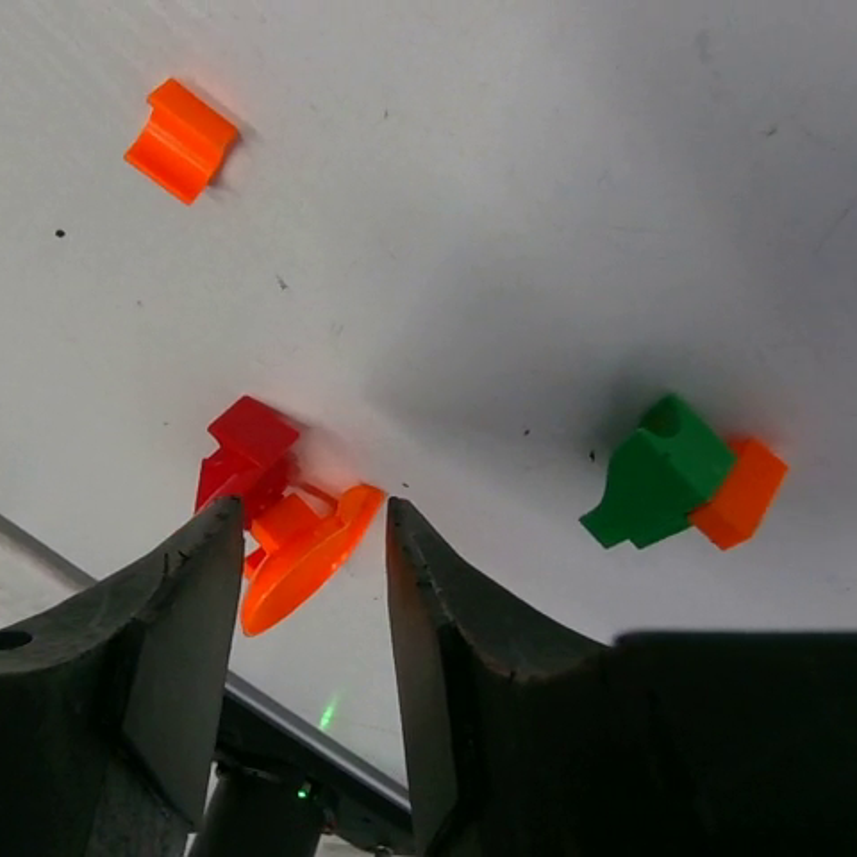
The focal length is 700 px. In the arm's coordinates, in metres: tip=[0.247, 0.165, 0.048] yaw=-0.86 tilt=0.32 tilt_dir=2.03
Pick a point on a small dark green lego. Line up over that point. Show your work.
Small dark green lego: at (666, 472)
Where the gripper would land: (364, 394)
Error right in the picture ≈ 0.068 m
Error up in the picture ≈ 0.013 m, after correcting for the viewing angle (in raw pixels, the point is below the landing spot)
Picture right, in the arm's axes = (cos(yaw), sin(yaw)) = (cos(-0.86), sin(-0.86)) = (0.652, -0.758)
Picture up, in the arm's axes = (-sin(yaw), cos(yaw)) = (0.758, 0.652)
Move = error right × picture right + error up × picture up = 0.068 × (0.652, -0.758) + 0.013 × (0.758, 0.652) = (0.054, -0.043) m
New position = tip + move = (0.247, 0.165) + (0.054, -0.043) = (0.301, 0.122) m
Length of the move = √(0.054² + (-0.043)²) = 0.069 m
Lined up before the move (within 0.02 m)? 0.069 ≥ 0.02, so no
